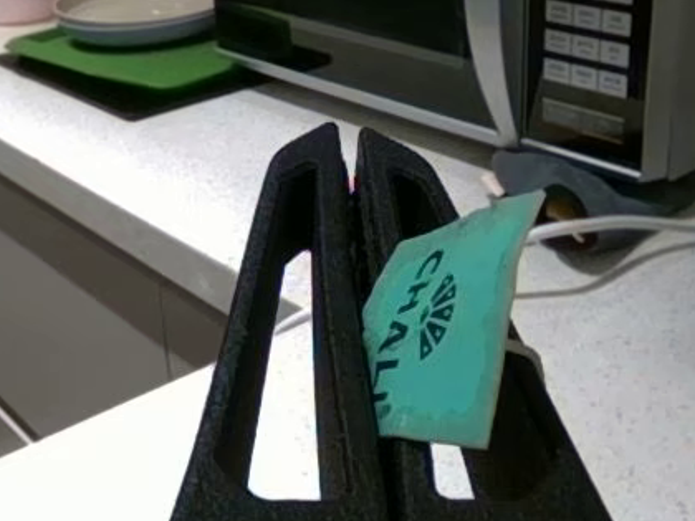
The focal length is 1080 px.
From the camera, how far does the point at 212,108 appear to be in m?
0.966

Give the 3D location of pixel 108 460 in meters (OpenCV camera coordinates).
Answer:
(-0.116, 0.097, 0.517)

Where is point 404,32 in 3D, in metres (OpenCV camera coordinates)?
(0.042, -0.174, 0.825)

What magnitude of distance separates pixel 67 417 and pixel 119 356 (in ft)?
0.652

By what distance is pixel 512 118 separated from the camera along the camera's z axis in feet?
2.481

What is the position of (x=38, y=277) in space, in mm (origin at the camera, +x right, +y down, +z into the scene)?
(-299, 17, 1024)

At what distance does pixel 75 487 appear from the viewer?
500mm

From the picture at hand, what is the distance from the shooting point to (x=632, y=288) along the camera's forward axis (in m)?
0.653

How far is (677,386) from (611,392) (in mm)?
34

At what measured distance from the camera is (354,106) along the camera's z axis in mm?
948

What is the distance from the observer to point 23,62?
1131 mm

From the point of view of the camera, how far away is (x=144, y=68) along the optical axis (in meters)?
1.022

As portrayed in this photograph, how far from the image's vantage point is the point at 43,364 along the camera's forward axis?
3.597 feet

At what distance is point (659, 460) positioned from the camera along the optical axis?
0.510 metres
